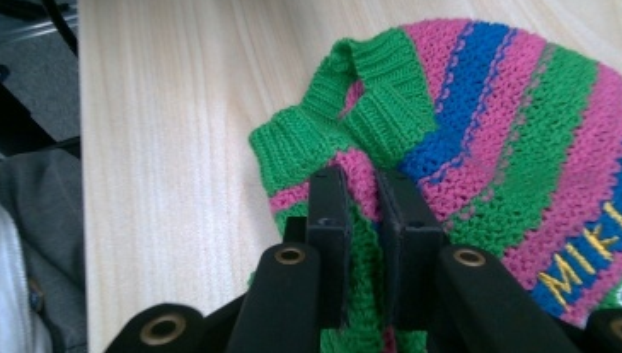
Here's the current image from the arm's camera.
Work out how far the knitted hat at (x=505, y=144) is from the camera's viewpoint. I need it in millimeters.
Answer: approximately 109 mm
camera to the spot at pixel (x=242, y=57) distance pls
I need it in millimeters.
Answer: approximately 178 mm
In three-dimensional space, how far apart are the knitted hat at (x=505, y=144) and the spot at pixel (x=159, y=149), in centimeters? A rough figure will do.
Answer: approximately 14 cm
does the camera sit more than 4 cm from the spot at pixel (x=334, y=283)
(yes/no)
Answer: yes
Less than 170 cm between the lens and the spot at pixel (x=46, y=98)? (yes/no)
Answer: yes
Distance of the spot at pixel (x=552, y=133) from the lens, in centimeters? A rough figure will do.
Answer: approximately 11 cm
